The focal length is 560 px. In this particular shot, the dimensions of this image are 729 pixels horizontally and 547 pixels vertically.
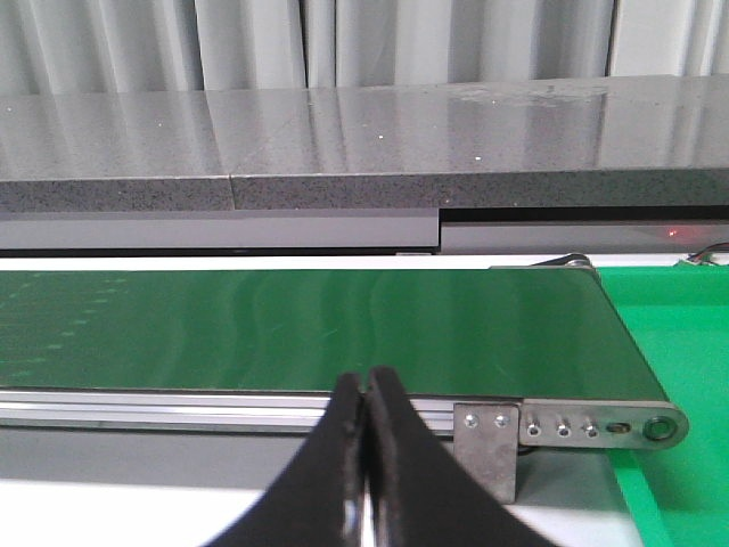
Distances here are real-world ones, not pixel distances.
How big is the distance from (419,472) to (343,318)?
0.978 ft

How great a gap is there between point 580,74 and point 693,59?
7.79 inches

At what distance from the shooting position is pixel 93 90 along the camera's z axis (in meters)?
1.269

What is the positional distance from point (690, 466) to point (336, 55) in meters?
1.007

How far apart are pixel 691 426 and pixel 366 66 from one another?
97.3cm

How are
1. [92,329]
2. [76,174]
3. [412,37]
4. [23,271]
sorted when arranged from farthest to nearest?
[412,37] > [76,174] > [23,271] > [92,329]

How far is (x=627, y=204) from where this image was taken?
564mm

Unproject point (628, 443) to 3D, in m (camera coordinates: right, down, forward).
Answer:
(0.136, 0.093, 0.288)

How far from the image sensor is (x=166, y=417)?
0.318 metres

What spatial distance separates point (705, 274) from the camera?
0.483 meters

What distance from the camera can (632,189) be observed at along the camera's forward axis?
55.6 centimetres

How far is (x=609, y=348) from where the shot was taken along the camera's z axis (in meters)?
0.329

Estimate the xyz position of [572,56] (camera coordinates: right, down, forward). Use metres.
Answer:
(0.423, -0.408, 1.131)

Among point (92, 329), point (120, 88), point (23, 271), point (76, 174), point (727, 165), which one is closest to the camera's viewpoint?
point (92, 329)

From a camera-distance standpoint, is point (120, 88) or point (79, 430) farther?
point (120, 88)

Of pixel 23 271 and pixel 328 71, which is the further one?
pixel 328 71

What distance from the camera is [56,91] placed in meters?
1.240

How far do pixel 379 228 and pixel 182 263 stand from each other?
0.226m

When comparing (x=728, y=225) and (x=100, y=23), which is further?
(x=100, y=23)

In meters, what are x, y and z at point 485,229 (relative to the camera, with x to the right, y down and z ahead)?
(0.136, -0.033, 0.610)

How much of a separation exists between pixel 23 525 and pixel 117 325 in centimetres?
12.6

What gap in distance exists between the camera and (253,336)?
0.358m

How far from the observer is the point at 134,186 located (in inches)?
23.91
